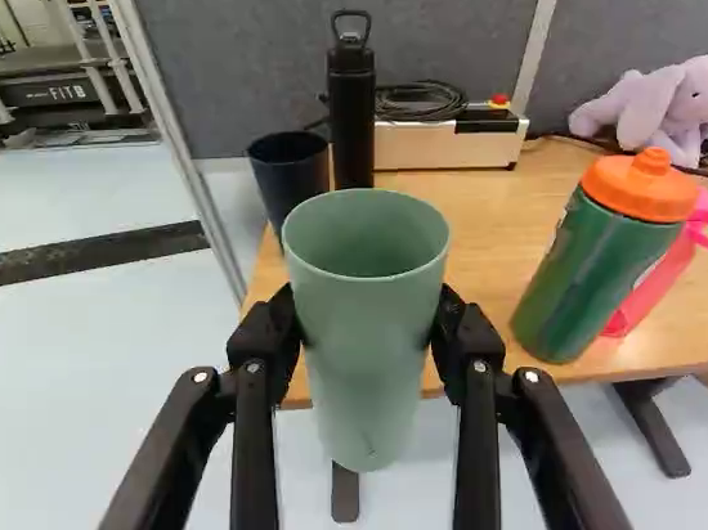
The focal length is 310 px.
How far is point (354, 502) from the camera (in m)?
0.754
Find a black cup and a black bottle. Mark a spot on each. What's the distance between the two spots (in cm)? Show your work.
Black cup: pixel (298, 176), depth ≈ 32.4 cm
Black bottle: pixel (352, 76), depth ≈ 43.0 cm
Difference across the image ≈ 16.9 cm
Depth difference = 43.0 − 32.4 = 10.6 cm
Total distance = √(difference across the image² + depth difference²) = √(16.9² + 10.6²) = 19.9 cm
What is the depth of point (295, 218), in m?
0.155
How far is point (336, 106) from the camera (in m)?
0.465
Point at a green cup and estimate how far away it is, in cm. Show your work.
Location: (366, 250)
Edges: (357, 190), (404, 442)
Apparent size = √((404 − 357)² + (442 − 190)²) = 256 px
Real size ≈ 15.6 cm
Distance from the camera = focal length × real size ÷ apparent size = 310 × 15.6 ÷ 256 = 18.9 cm
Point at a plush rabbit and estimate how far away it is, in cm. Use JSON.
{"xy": [672, 106], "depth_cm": 56.6}
